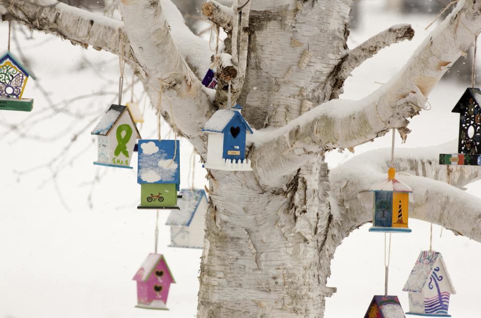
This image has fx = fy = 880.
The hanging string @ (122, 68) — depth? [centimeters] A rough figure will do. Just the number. 227
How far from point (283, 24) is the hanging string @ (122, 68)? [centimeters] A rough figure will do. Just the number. 45
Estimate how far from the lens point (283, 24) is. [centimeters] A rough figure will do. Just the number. 237
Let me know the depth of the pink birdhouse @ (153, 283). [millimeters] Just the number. 2943
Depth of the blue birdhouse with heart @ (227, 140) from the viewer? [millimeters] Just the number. 2026
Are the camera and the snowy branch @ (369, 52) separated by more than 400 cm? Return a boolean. False
